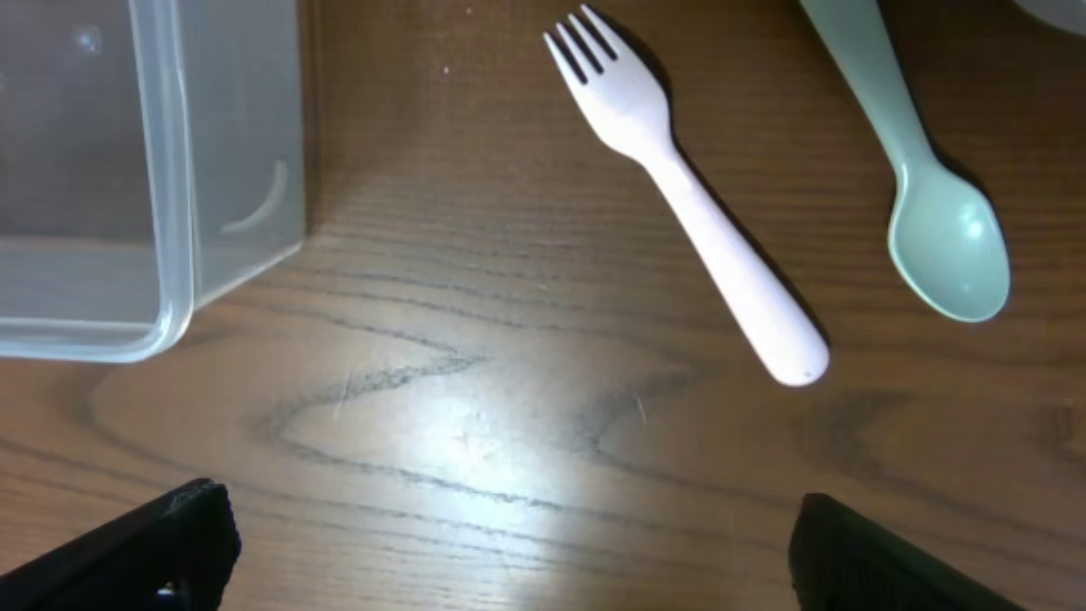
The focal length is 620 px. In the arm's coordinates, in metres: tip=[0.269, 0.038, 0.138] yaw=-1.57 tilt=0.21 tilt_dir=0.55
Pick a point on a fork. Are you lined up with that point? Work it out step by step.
Fork: pixel (608, 76)
Spot straight below the gripper: (549, 307)
Offset right in the picture ≈ 0.019 m
Offset up in the picture ≈ 0.084 m
Picture right, in the arm's axes = (cos(yaw), sin(yaw)) = (cos(-1.57), sin(-1.57)) = (0.001, -1.000)
Picture up, in the arm's axes = (-sin(yaw), cos(yaw)) = (1.000, 0.001)
Move = offset right * picture right + offset up * picture up = 0.019 * (0.001, -1.000) + 0.084 * (1.000, 0.001) = (0.084, -0.019) m
New position = tip + move = (0.269, 0.038) + (0.084, -0.019) = (0.353, 0.019) m
Length of the move = sqrt(0.084^2 + (-0.019)^2) = 0.086 m
Lined up (within 0.02 m)? 0.086 >= 0.02, so no
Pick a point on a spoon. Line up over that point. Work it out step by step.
Spoon: pixel (946, 236)
Spot straight below the gripper: (549, 307)
Offset right in the picture ≈ 0.134 m
Offset up in the picture ≈ 0.033 m
Picture right, in the arm's axes = (cos(yaw), sin(yaw)) = (cos(-1.57), sin(-1.57)) = (0.001, -1.000)
Picture up, in the arm's axes = (-sin(yaw), cos(yaw)) = (1.000, 0.001)
Move = offset right * picture right + offset up * picture up = 0.134 * (0.001, -1.000) + 0.033 * (1.000, 0.001) = (0.033, -0.134) m
New position = tip + move = (0.269, 0.038) + (0.033, -0.134) = (0.302, -0.096) m
Length of the move = sqrt(0.033^2 + (-0.134)^2) = 0.138 m
Already lined up (within 0.02 m)? 0.138 >= 0.02, so no
